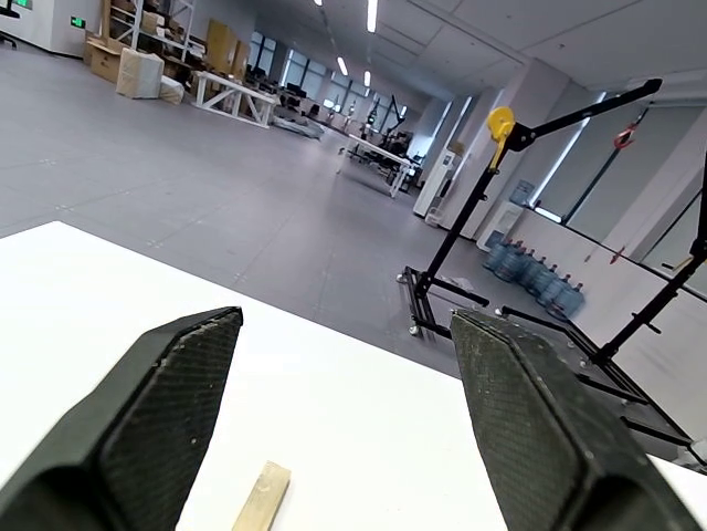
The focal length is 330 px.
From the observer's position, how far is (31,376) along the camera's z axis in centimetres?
28.5

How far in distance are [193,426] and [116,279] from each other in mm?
443

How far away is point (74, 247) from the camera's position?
1.461 ft

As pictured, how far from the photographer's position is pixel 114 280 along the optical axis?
0.424 m

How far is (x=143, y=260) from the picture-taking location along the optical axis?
0.481m

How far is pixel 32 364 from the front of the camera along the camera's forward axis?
295mm

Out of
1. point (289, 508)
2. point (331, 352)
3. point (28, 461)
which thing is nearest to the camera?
point (28, 461)

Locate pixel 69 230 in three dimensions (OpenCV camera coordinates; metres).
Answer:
(-0.397, -0.082, 0.469)

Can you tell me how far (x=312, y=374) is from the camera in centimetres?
42.7

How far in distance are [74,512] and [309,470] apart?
30.4 centimetres

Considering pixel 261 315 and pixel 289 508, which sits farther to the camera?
pixel 261 315

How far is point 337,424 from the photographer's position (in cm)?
37.7

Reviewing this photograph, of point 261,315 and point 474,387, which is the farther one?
point 261,315

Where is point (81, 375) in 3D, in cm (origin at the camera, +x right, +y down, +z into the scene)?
(-24.8, 7.8, 30.6)

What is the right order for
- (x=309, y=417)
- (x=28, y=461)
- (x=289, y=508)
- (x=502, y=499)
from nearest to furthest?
(x=28, y=461), (x=502, y=499), (x=289, y=508), (x=309, y=417)

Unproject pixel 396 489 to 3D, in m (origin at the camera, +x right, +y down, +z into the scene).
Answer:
(0.043, 0.201, 0.339)

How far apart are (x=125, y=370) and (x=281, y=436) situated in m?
0.307

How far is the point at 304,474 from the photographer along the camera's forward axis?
312mm

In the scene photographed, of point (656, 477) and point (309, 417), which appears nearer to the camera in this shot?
point (656, 477)

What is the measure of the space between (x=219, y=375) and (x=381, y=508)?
0.298m

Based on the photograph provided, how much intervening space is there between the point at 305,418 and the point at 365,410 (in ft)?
0.265

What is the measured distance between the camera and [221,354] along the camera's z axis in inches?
3.46

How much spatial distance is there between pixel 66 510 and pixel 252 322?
0.428 meters
